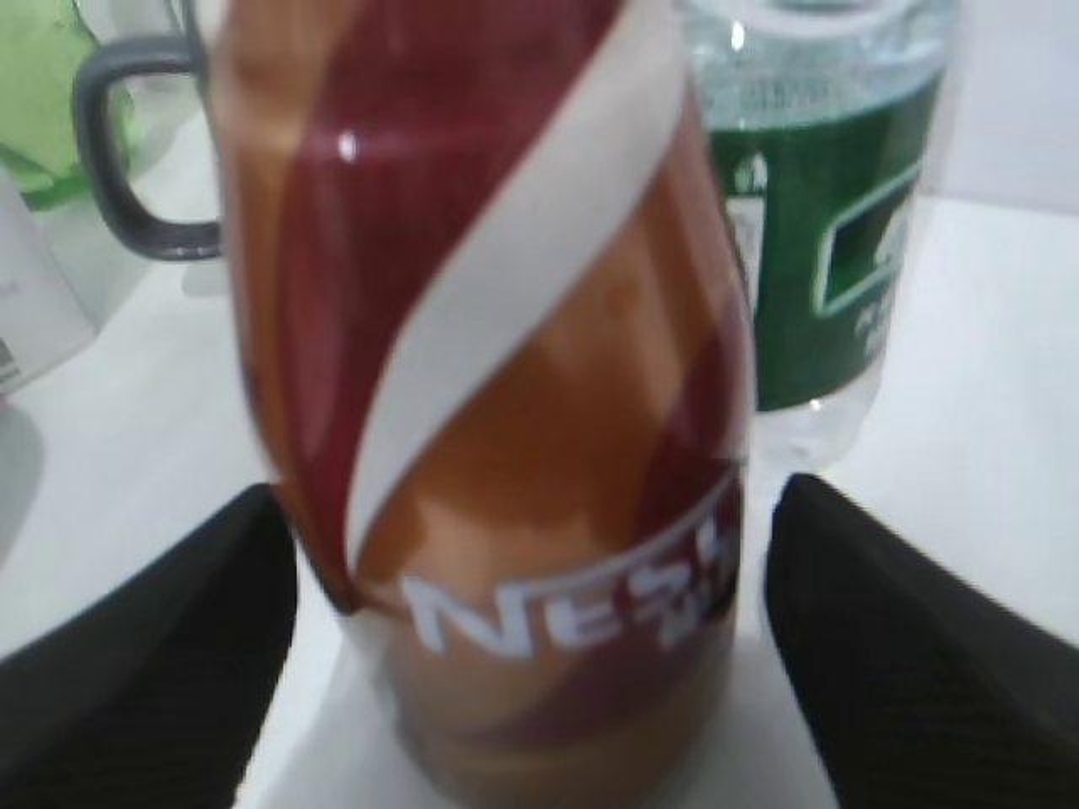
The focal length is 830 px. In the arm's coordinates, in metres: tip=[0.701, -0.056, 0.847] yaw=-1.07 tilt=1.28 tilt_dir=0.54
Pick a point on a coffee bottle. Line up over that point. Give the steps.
Coffee bottle: at (504, 388)
Spot straight below the gripper: (558, 669)
Error right in the image ≈ 0.004 m
Error up in the image ≈ -0.020 m (as if seen from straight overhead; perspective puts the point's pixel above the landing spot)
Image right, in the arm's axes = (cos(yaw), sin(yaw)) = (cos(-1.07), sin(-1.07)) = (0.480, -0.877)
Image up, in the arm's axes = (-sin(yaw), cos(yaw)) = (0.877, 0.480)
Move = error right × image right + error up × image up = 0.004 × (0.480, -0.877) + (-0.020) × (0.877, 0.480) = (-0.016, -0.013) m
Goal = tip + move = (0.701, -0.056) + (-0.016, -0.013) = (0.685, -0.069) m
Length of the move = √((-0.016)² + (-0.013)²) = 0.021 m
Lined up before the move (within 0.02 m)? 0.021 ≥ 0.02, so no
